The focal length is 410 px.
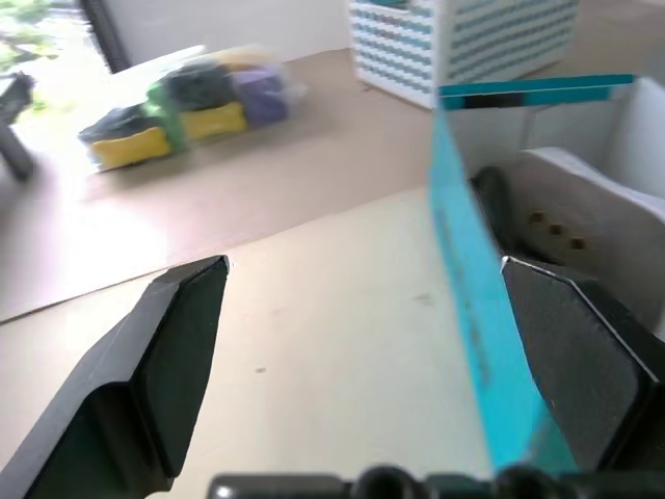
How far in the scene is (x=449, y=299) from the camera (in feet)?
0.83

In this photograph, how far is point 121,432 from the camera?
6.2 cm

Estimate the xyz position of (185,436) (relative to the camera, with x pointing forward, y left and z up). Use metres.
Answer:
(0.074, 0.027, -0.033)

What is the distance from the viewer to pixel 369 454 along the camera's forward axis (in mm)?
192

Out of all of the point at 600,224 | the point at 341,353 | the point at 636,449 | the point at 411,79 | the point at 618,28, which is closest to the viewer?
the point at 636,449

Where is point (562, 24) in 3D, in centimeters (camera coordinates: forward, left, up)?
(41.5, -23.7, 23.6)

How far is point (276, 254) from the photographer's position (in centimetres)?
30.5

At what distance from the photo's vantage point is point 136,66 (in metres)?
0.41

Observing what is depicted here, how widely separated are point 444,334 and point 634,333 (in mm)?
174

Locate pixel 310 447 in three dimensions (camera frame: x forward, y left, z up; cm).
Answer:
(19.7, 1.1, -9.4)

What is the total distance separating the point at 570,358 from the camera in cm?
7.5

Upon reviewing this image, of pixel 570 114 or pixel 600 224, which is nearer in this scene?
pixel 600 224

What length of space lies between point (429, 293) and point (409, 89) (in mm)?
230

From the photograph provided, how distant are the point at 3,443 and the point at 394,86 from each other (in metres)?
0.41

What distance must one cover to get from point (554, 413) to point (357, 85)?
1.554 ft

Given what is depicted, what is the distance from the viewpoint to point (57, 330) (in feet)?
0.88

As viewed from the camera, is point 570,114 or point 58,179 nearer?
point 570,114

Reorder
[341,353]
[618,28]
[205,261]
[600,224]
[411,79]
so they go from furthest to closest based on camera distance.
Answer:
[618,28] → [411,79] → [341,353] → [600,224] → [205,261]

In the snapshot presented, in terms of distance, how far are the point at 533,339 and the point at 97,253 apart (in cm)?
33.3

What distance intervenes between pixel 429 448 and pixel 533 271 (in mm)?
131

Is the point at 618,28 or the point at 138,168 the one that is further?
the point at 618,28

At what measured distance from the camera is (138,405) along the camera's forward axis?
0.06m

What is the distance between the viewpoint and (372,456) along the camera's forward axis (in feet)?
0.63
